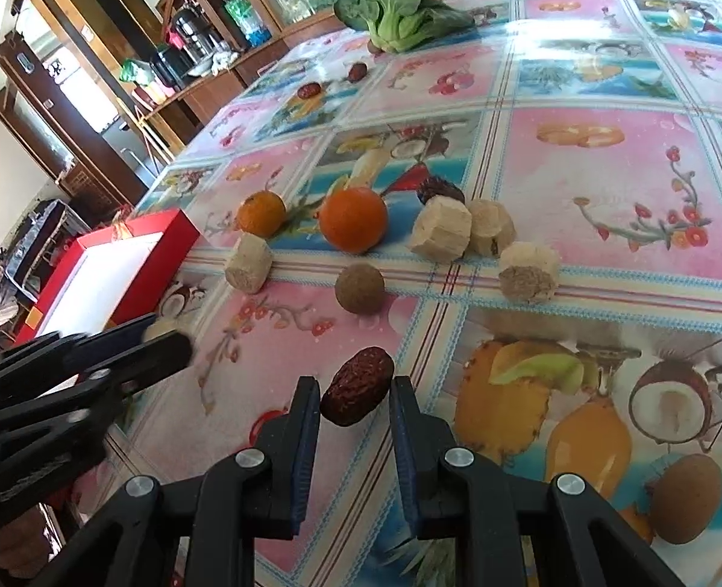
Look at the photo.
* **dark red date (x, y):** 357,386
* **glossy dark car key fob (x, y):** no glossy dark car key fob in view
